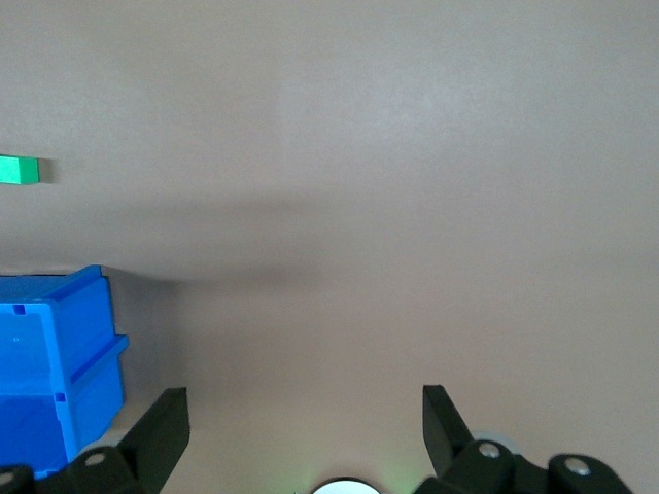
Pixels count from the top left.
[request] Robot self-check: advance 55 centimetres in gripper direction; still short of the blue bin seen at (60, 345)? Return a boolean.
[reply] false
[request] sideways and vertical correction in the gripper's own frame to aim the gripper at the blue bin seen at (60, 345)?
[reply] 31.0 centimetres left, 9.0 centimetres down
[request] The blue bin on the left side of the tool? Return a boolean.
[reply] true
